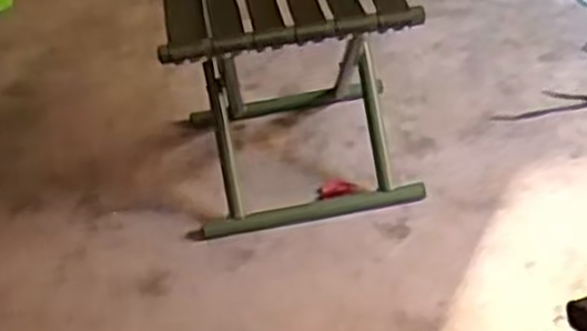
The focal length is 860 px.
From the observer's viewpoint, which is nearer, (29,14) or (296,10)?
(296,10)

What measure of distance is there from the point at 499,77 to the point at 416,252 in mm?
405

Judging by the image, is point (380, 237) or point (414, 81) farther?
point (414, 81)

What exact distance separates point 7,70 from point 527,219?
3.170 feet

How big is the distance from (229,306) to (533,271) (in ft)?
1.227

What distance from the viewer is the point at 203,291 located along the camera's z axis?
1.089 m

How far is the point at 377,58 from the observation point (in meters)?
1.462

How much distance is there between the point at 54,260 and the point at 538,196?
66.6 centimetres

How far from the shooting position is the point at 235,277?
110.0cm

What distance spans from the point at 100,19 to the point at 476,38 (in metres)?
0.705

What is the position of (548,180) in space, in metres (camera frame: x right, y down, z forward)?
(0.353, 0.021, 1.173)

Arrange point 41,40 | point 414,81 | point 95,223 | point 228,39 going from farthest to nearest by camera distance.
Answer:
point 41,40 → point 414,81 → point 95,223 → point 228,39

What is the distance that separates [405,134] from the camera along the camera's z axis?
1253mm

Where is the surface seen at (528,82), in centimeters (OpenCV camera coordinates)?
(36.9, -12.9, 133.1)

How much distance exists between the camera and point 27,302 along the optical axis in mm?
1120

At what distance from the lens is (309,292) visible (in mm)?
1058

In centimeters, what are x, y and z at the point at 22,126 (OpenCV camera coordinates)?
(-44.5, -6.5, 142.3)

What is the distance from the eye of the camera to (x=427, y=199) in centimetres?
116.4

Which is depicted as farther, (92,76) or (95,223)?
(92,76)

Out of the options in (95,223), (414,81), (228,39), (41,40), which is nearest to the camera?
(228,39)

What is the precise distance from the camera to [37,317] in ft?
3.591

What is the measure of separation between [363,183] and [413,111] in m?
0.211

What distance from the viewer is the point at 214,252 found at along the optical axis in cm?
114.2
